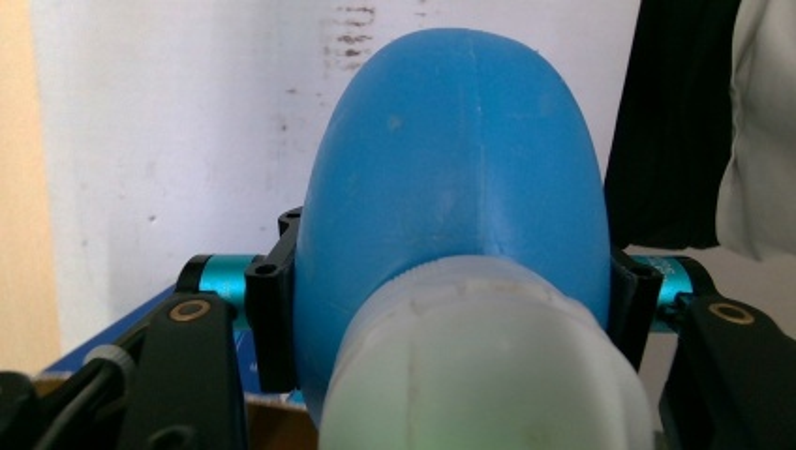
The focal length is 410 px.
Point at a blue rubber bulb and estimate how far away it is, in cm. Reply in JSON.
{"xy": [457, 173], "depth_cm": 8.5}
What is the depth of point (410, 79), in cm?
9.3
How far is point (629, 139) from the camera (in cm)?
48.4
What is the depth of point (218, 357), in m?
0.069
